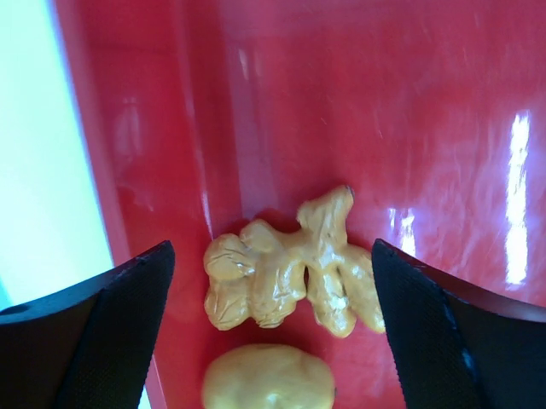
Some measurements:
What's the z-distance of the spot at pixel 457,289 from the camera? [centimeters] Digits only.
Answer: 9.0
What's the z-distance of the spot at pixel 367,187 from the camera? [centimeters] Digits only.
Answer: 19.9
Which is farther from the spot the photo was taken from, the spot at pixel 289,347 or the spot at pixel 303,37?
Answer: spot at pixel 289,347
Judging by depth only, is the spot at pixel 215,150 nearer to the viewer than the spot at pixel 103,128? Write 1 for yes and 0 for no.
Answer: 0
